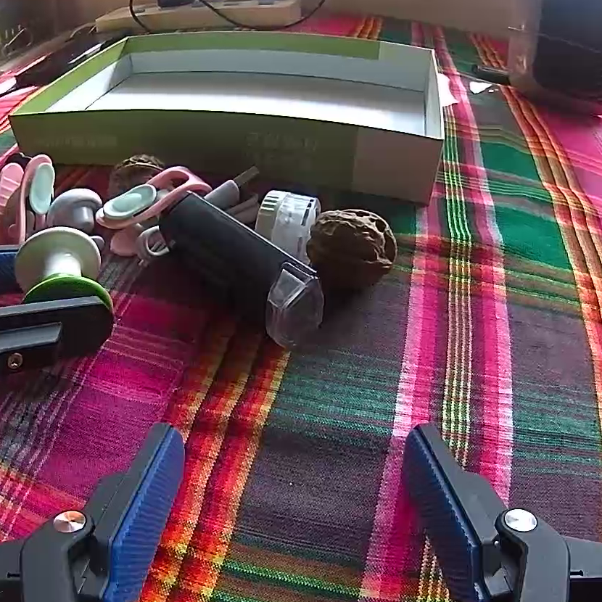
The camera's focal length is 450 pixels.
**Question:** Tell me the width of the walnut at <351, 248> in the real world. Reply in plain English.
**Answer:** About 0.03 meters, judging by the image.

